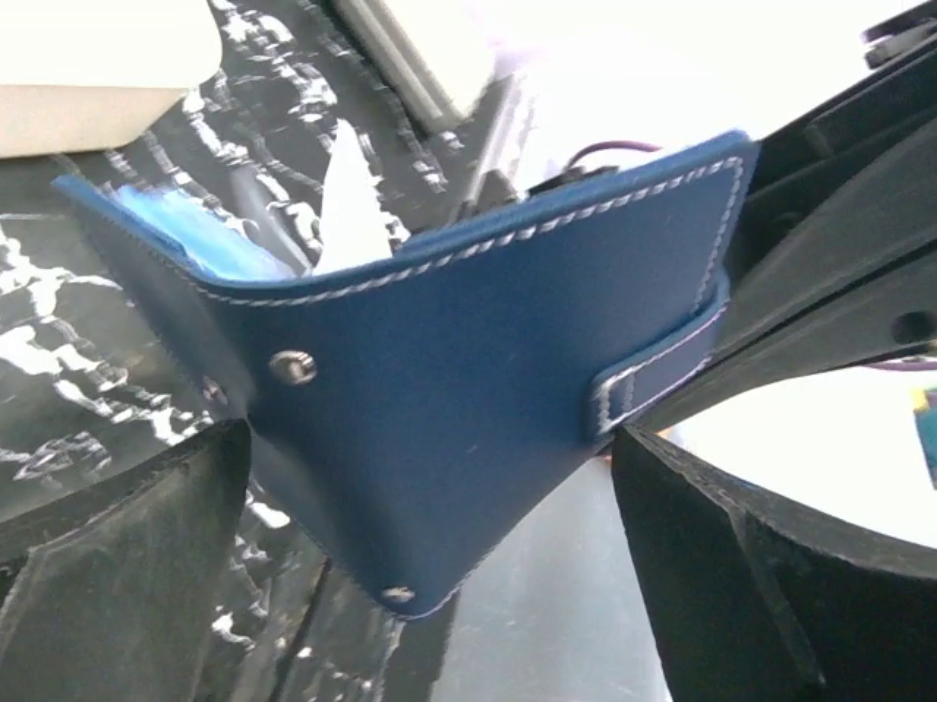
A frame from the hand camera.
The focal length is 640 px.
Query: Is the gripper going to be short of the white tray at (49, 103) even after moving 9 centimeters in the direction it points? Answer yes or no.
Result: Yes
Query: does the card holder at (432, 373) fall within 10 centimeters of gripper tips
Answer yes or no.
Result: Yes
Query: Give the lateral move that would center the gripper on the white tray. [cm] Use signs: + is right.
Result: -16.2
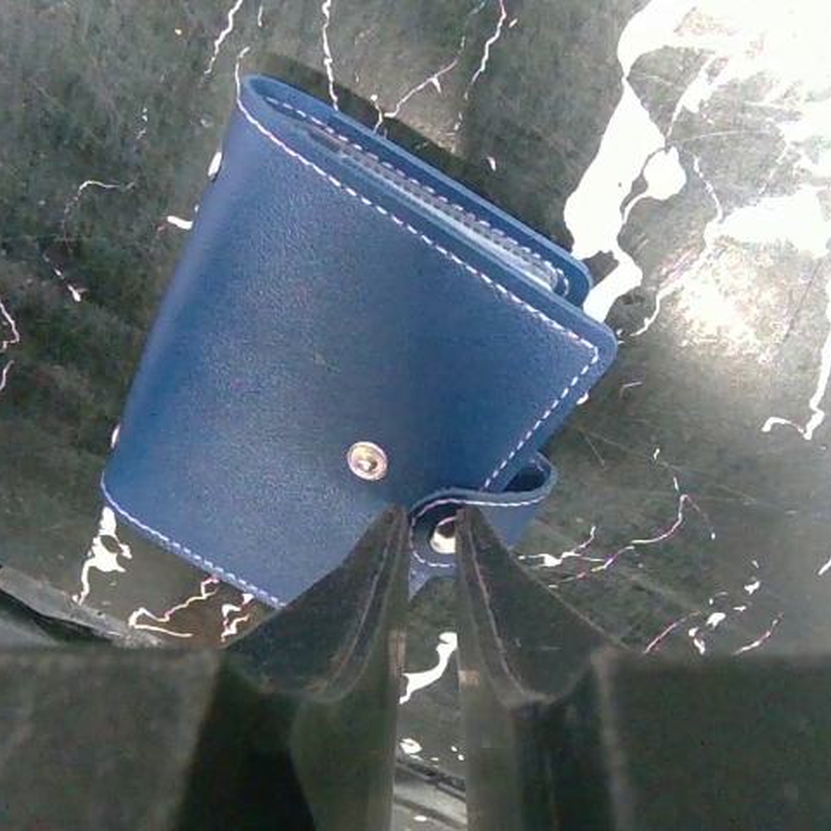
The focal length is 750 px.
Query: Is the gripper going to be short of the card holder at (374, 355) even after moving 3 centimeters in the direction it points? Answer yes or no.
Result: No
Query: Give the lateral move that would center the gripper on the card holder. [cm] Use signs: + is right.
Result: -0.4
